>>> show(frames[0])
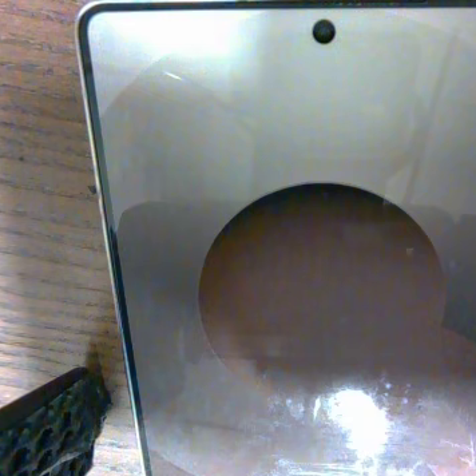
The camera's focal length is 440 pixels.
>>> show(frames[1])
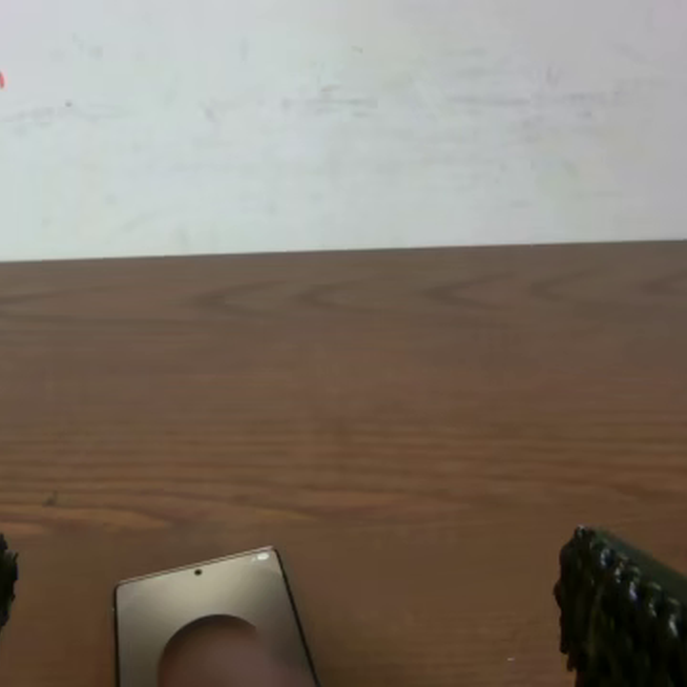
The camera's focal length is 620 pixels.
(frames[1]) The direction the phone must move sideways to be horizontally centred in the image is right.
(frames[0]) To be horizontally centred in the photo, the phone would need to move left.
